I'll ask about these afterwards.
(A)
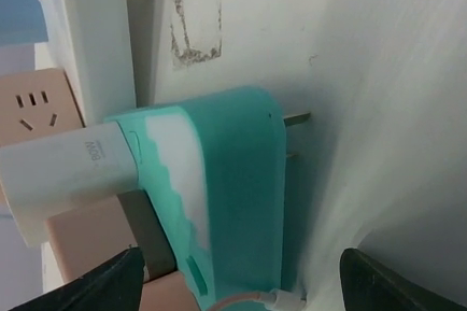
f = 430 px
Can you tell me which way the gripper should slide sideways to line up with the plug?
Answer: Left
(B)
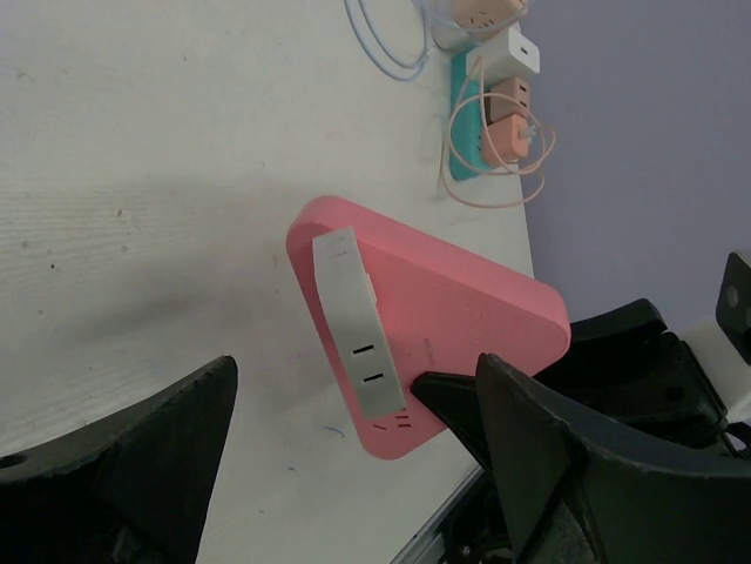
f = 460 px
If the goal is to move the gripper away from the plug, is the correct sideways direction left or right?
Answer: Left
